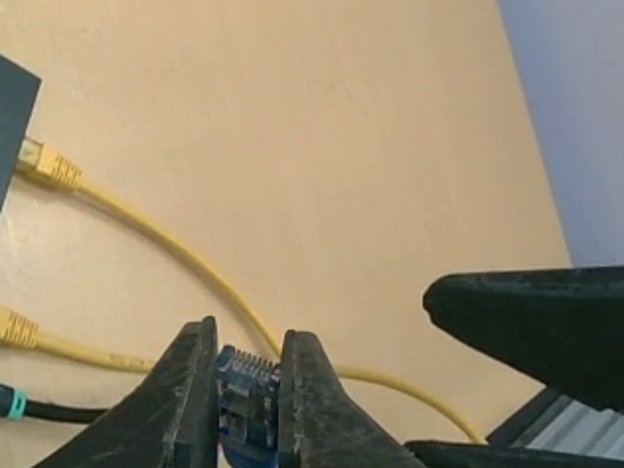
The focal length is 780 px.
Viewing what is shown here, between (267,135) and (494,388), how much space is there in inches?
10.93

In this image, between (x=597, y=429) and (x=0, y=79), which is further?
(x=597, y=429)

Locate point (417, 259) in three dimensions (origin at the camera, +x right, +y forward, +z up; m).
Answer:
(0.074, 0.547, -0.018)

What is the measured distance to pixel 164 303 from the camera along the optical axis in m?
0.37

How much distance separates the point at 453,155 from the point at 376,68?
0.342ft

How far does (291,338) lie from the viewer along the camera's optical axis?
0.14 meters

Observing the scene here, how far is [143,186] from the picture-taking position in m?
0.38

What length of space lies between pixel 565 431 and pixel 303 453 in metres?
0.59

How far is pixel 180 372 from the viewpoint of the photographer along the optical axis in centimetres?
11.5

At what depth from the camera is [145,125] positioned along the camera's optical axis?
385 mm

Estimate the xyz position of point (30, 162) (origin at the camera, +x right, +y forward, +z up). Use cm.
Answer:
(-11.6, 31.4, 2.9)

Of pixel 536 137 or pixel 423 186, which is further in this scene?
pixel 536 137

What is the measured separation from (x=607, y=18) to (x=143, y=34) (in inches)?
19.48

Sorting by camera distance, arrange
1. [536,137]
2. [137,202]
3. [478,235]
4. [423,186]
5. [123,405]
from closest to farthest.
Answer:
[123,405]
[137,202]
[423,186]
[478,235]
[536,137]

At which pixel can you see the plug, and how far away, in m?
(245, 386), 0.138 m

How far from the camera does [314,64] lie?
505 mm

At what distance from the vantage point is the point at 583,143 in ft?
2.48

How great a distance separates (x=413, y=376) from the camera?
0.52 metres
